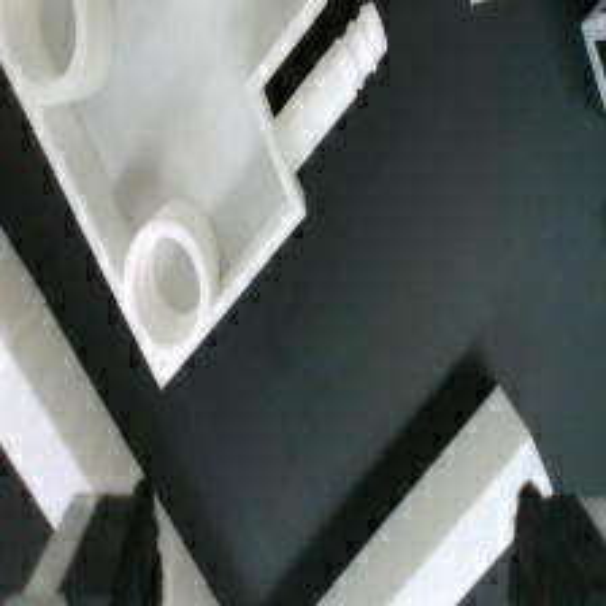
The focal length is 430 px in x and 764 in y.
Question: How far away does the point at [371, 90] sit from the point where this was shot? Tell me briefly.
Answer: The point at [371, 90] sits about 0.184 m away.

Question: How far away does the point at [109, 217] sit from the point where this was shot? Tell me briefly.
Answer: The point at [109, 217] sits about 0.173 m away.

Question: How far away does the point at [185, 542] sit from the point where this was shot? Tell me briefly.
Answer: The point at [185, 542] sits about 0.214 m away.

